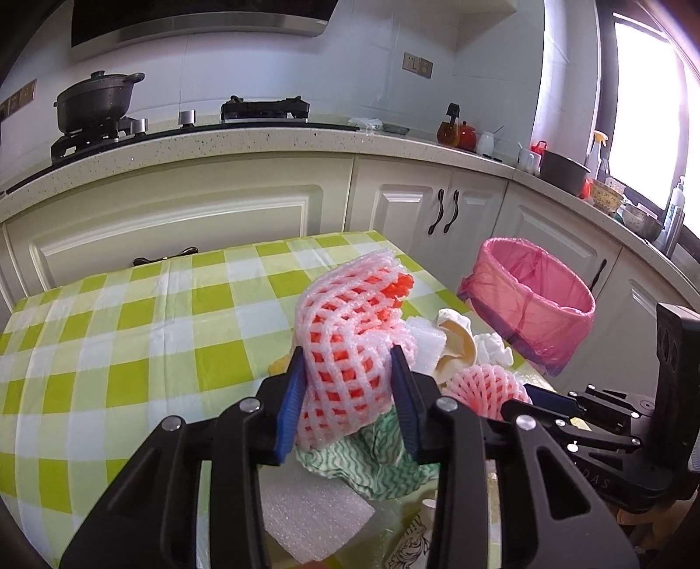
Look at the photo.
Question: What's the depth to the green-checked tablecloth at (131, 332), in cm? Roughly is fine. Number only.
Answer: 25

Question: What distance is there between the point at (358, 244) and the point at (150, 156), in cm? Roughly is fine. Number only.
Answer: 40

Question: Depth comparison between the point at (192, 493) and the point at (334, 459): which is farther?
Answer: point at (334, 459)

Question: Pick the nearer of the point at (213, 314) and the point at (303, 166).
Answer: point at (213, 314)

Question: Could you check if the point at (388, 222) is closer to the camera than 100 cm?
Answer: Yes

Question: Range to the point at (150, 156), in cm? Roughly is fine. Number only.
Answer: 28

